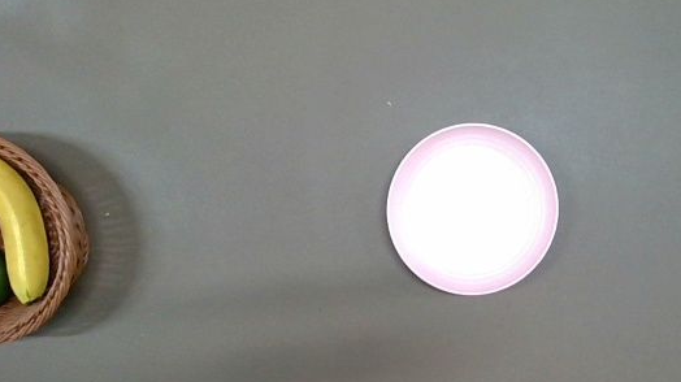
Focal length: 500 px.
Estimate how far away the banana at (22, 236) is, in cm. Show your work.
Real size: about 15.5 cm
Edges: (8, 165), (36, 299)
Apparent size = sqrt((36 - 8)^2 + (299 - 165)^2) = 137 px
Distance = focal length * real size / apparent size = 500 * 15.5 / 137 = 56.6 cm
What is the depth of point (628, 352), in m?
0.621
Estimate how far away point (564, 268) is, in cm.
61.1
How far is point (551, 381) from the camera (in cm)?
62.9
